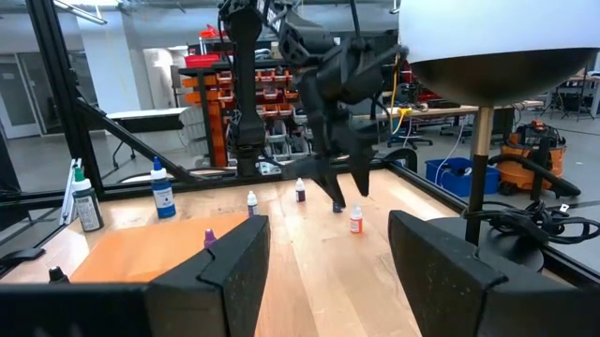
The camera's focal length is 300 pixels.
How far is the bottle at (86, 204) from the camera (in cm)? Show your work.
Real span ≈ 12.3 cm
Endpoints: (77, 167), (93, 231)
Span in pixels = √((93 - 77)² + (231 - 167)²) = 66 px
Distance from the camera = focal length · real span / span in pixels = 300 · 12.3 / 66 = 55.9 cm
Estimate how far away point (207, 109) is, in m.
2.467
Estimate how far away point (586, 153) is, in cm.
329.4
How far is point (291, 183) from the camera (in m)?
0.749
